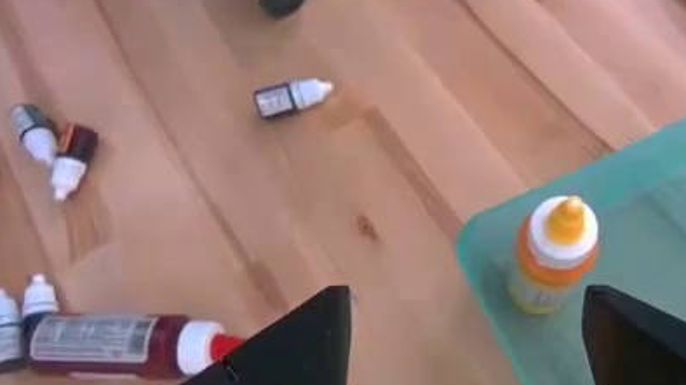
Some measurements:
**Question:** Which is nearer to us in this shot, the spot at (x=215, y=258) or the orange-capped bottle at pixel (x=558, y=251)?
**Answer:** It's the orange-capped bottle at pixel (x=558, y=251).

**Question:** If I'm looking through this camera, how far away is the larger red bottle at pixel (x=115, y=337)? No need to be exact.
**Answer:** The camera is 309 mm from the larger red bottle at pixel (x=115, y=337).

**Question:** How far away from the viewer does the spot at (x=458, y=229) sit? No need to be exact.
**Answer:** Around 327 mm.

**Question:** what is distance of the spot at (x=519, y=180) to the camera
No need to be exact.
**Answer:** Roughly 331 mm.

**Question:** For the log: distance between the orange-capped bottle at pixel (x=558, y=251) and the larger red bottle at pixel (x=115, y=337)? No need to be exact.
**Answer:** approx 229 mm

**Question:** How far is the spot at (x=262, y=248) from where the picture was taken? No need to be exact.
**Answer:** 348 mm or so.

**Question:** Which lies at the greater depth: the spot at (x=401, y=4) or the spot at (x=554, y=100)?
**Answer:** It would be the spot at (x=401, y=4).

